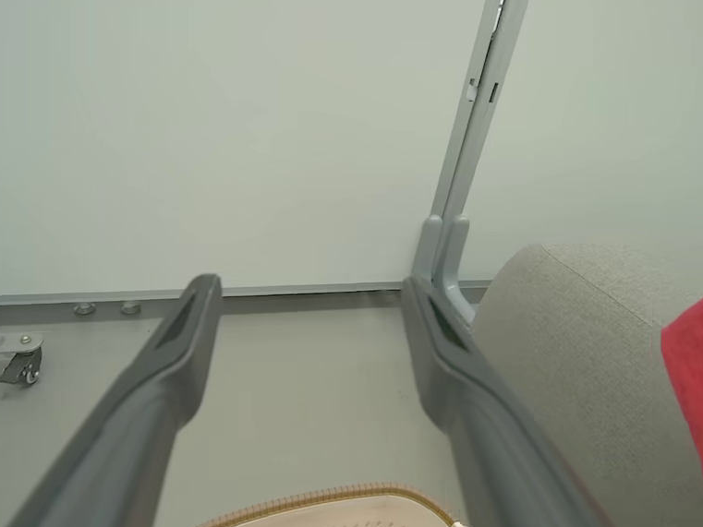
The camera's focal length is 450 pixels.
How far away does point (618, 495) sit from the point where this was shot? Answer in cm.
48.7 centimetres.
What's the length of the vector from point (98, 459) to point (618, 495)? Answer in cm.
56.9 centimetres.
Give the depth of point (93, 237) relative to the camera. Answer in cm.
72.7 centimetres.
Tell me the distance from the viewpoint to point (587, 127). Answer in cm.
96.0 centimetres.
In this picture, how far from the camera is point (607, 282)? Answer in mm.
569 millimetres.
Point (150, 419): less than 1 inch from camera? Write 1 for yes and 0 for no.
0
